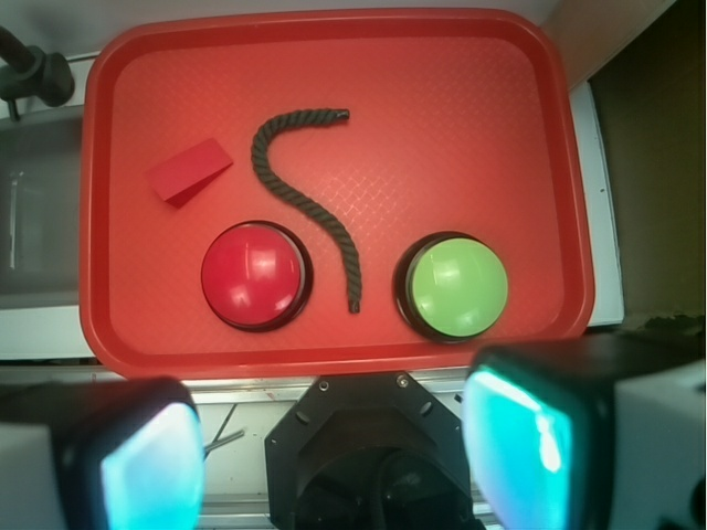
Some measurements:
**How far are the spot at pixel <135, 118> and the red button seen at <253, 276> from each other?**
approx 17.8 cm

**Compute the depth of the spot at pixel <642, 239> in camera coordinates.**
28.3 cm.

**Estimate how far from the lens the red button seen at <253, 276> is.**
I'd say 26.4 cm.

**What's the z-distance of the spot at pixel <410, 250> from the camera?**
It's 28.8 cm away.

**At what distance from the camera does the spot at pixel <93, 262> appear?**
28.1 cm, roughly.

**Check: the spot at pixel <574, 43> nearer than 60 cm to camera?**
Yes

